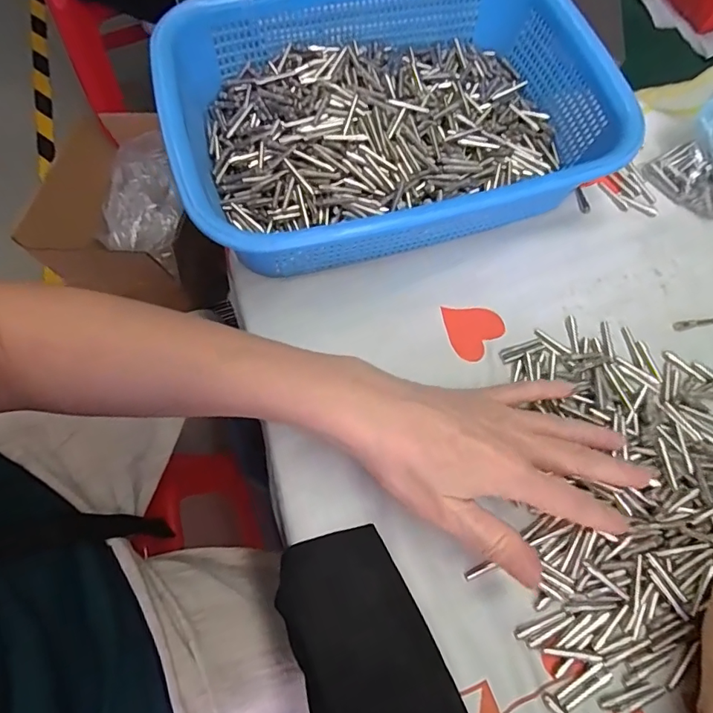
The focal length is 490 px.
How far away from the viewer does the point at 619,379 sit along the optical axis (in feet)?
1.017

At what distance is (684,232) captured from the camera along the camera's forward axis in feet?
1.158

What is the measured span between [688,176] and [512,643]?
33.6 cm

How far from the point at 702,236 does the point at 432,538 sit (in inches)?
11.55

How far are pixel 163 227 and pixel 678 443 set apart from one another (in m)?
0.753

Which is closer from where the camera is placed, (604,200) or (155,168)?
(604,200)

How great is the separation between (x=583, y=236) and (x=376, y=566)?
26.3 cm

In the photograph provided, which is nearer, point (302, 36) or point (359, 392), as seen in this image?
point (359, 392)

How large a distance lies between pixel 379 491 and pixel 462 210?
0.544 feet

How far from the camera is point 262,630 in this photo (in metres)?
0.454

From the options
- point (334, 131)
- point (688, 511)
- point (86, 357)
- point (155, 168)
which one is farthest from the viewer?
point (155, 168)

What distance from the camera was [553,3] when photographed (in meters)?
0.344

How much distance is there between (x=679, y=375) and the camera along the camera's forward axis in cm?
31.6

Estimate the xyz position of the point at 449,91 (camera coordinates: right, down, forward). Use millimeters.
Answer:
(70, -200, 359)

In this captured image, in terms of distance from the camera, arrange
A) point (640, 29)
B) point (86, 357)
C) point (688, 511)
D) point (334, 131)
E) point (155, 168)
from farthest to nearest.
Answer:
point (155, 168) → point (640, 29) → point (334, 131) → point (688, 511) → point (86, 357)

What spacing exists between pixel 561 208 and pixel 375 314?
165 mm

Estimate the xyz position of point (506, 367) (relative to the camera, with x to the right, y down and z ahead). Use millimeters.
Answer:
(96, 7, 314)

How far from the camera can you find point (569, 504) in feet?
0.805

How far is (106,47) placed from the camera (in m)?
1.209

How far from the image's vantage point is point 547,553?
10.86 inches

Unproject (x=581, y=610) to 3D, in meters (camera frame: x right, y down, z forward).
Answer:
(0.120, 0.135, 0.266)

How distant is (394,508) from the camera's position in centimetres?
27.9

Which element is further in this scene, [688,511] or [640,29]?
[640,29]
